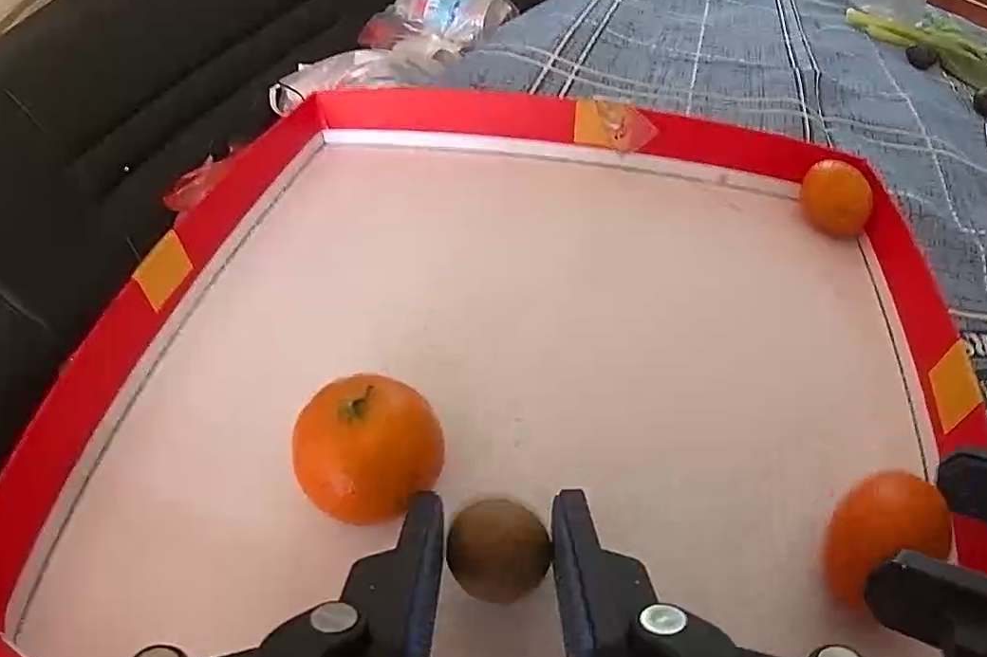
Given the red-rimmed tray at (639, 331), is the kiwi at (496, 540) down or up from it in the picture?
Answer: down
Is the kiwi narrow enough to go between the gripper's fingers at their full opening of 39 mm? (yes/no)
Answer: yes
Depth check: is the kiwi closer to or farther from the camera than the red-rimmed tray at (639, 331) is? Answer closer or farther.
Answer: closer
